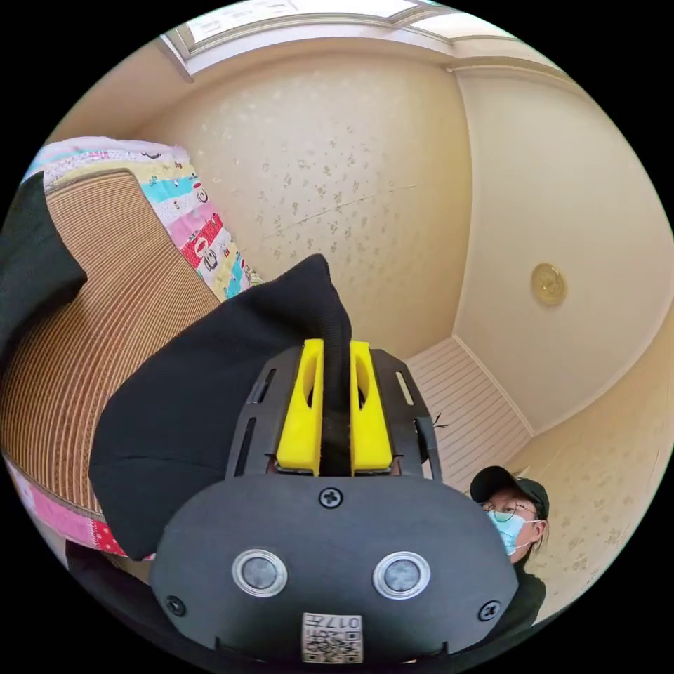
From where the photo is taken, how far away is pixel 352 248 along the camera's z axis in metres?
1.975

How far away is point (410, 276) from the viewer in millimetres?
2466

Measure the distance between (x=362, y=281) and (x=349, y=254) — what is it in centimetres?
39.3

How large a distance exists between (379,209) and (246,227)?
130.9 cm

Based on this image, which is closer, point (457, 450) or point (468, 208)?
point (468, 208)

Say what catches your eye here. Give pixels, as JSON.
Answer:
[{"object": "black long sleeve", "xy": [210, 393]}, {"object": "bamboo mat", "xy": [91, 330]}]

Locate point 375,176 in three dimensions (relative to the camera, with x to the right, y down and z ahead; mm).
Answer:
(319, -1585, 1477)

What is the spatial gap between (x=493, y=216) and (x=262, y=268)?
9.156ft

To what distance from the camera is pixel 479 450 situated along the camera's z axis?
2555mm

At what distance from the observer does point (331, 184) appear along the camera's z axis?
1451 millimetres

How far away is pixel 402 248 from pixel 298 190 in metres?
1.339

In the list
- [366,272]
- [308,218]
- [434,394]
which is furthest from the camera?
[434,394]

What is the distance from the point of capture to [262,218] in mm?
1489

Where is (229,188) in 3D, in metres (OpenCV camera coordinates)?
(-0.945, -1.295, 1.194)

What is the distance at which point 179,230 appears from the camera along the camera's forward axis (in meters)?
0.754

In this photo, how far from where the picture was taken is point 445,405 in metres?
3.154

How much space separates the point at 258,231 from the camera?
5.097 feet

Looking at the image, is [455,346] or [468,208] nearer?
[468,208]
